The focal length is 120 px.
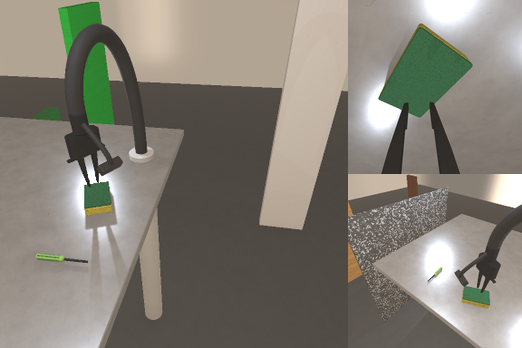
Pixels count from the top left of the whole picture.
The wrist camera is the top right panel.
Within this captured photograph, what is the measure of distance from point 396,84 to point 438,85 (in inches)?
2.13

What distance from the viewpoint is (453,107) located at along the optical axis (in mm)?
219

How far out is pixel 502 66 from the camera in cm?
17.7

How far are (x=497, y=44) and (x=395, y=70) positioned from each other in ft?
0.430

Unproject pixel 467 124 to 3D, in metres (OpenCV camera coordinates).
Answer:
(0.065, 0.080, 0.254)

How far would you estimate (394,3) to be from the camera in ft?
0.389

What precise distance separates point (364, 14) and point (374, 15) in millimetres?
11

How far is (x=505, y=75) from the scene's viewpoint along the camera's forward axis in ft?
0.612

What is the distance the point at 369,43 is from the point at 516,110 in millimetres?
270

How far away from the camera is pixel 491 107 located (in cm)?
22.6

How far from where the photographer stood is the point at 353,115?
0.215m

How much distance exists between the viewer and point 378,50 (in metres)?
0.145

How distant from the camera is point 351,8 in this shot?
11.5 centimetres

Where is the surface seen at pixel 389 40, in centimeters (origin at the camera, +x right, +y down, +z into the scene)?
(-5.8, -5.9, 13.9)
